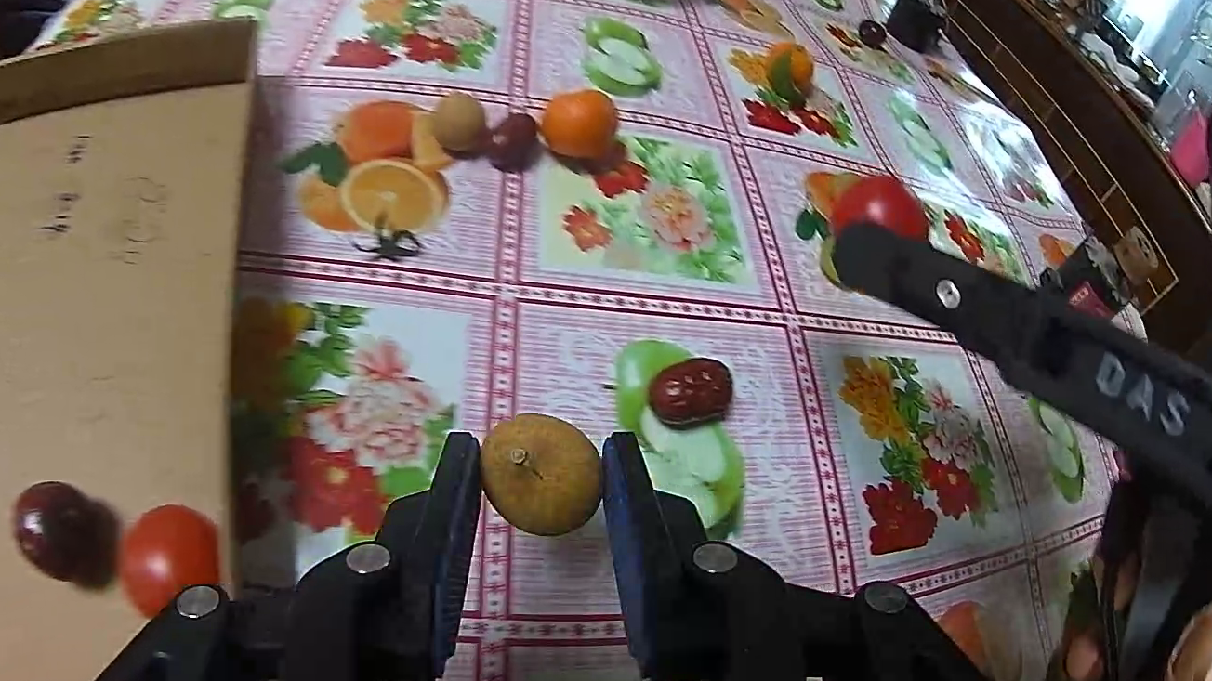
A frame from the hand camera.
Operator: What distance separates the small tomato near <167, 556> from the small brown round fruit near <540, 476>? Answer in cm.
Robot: It's about 10 cm.
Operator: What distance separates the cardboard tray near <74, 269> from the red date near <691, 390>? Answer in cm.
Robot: It's about 24 cm.
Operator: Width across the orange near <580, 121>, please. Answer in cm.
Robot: Around 4 cm across.
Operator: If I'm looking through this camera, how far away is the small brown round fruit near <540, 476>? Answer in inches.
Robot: Roughly 4 in.
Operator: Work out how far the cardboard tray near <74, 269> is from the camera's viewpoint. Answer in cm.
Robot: Maybe 17 cm.
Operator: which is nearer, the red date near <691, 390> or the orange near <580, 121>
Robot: The red date sits closer.
